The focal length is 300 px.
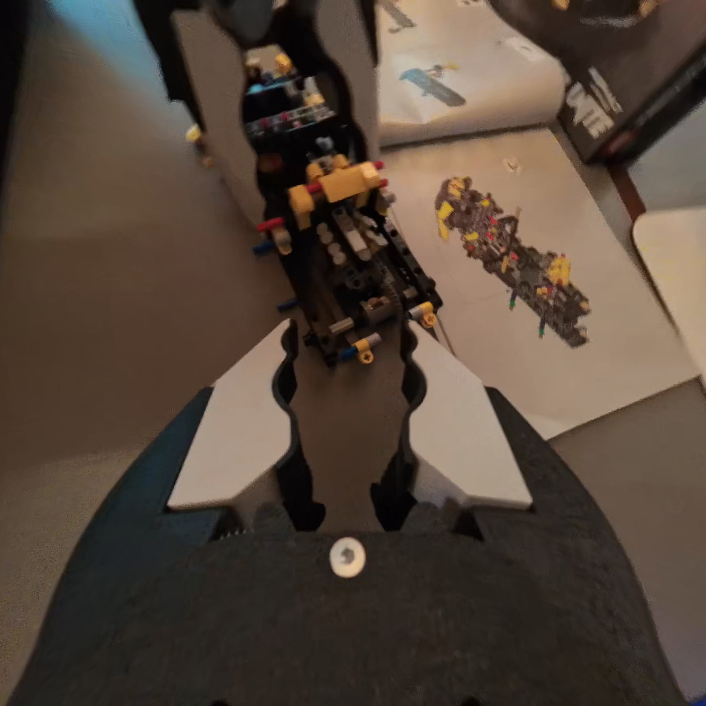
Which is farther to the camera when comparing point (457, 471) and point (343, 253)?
point (343, 253)

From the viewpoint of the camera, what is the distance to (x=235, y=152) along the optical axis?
156mm

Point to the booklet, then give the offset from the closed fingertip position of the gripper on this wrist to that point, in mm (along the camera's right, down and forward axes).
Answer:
(516, 260), offset (132, -60, 87)

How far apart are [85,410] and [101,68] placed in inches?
11.11

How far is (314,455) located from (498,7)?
1.631 ft

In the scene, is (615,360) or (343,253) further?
(615,360)

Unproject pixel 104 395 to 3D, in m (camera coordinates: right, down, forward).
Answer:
(-0.150, 0.025, 0.179)

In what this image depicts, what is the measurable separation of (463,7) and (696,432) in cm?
46.3

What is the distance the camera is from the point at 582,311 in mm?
233

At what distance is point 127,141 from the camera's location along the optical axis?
0.229 metres

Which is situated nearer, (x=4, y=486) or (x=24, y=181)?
(x=4, y=486)

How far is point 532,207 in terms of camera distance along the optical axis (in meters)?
0.255

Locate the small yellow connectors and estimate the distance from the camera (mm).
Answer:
(364,349), 184 mm

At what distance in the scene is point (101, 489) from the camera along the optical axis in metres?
0.166

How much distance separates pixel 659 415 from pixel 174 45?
1.186 feet

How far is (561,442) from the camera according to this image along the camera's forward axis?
20.5cm

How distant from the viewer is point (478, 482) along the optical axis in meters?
0.065

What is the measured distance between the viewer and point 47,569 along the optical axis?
153 mm

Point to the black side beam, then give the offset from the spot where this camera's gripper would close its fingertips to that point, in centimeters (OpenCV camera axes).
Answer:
[410, 263], offset (4.0, -4.5, 4.6)

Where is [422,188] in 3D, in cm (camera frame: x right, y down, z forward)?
(5.8, -13.7, 24.6)
